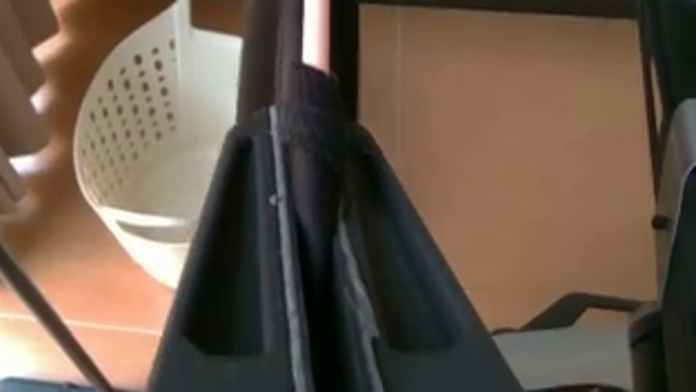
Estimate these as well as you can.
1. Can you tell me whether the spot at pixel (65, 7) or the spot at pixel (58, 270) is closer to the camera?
The spot at pixel (58, 270).
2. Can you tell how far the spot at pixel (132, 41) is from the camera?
~1.16 m.
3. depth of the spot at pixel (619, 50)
~1.63 m.
